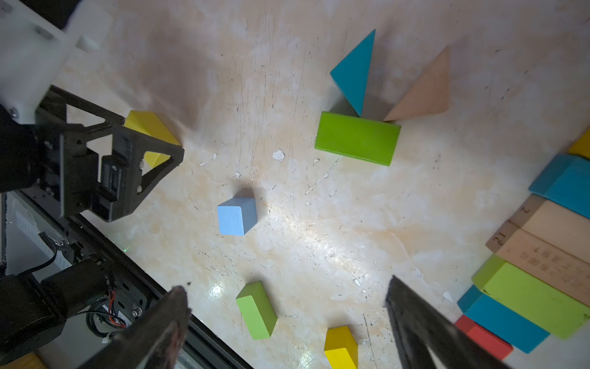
the green brick at [361, 139] z-depth:
163 millimeters
longest side of the green brick at [361, 139]:
61 millimeters
distance from camera to the bare wood block at [515, 245]:
155 millimeters
true distance the light blue cube at [236, 212] to the bare wood block at [515, 245]:
231 millimeters
